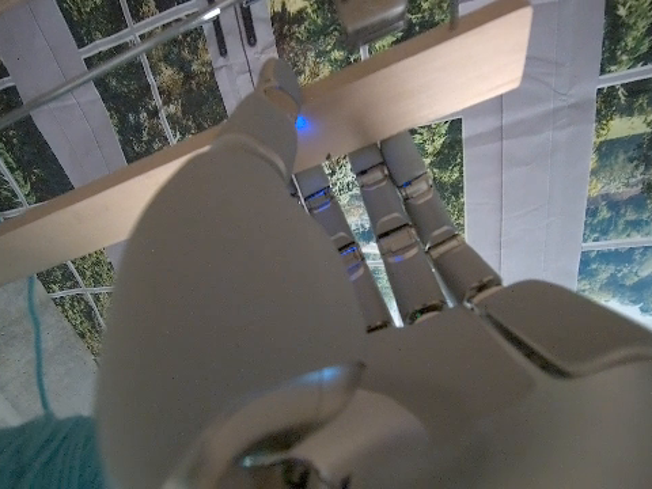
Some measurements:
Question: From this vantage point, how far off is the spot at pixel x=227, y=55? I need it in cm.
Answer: 44.0cm

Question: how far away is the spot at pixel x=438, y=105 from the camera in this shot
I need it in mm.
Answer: 130mm

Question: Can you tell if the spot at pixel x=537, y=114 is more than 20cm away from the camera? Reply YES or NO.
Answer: YES

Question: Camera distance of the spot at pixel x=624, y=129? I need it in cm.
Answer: 38.3cm

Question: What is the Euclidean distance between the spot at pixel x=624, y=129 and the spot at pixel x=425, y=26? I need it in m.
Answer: 0.273m

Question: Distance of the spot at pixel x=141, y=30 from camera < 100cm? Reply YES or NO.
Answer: YES

